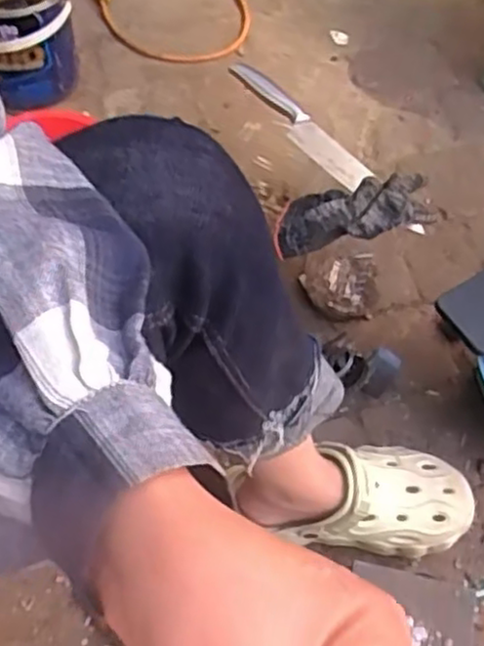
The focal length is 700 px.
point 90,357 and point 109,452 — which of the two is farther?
point 90,357

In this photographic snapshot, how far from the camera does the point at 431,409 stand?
0.81m

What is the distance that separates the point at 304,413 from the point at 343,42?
790mm

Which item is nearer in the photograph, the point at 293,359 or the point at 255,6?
the point at 293,359

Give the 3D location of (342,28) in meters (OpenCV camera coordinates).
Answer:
(0.163, -0.468, 1.130)

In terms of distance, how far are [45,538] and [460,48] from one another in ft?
3.49

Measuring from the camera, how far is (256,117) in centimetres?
83.4

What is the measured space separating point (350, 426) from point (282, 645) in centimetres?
61.8

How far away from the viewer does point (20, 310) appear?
238 mm

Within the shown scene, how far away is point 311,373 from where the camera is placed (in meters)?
0.52

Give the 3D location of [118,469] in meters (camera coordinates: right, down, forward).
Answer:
(-0.038, 0.045, 0.214)

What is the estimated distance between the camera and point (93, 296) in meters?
0.27

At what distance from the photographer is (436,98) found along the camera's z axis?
1.05m

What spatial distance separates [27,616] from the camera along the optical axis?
0.70 m

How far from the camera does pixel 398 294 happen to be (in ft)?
2.89

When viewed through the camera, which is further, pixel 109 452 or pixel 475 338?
pixel 475 338

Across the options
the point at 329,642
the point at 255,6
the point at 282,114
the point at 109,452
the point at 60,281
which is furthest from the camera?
the point at 255,6

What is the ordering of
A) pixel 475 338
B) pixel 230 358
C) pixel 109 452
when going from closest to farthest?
pixel 109 452 < pixel 230 358 < pixel 475 338

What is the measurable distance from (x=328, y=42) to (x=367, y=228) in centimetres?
52.2

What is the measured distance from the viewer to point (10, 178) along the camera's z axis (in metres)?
0.30

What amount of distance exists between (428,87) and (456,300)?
1.655 feet

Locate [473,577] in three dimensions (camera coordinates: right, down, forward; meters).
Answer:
(0.239, 0.261, 0.698)

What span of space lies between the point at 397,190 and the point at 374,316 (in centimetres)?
20.2
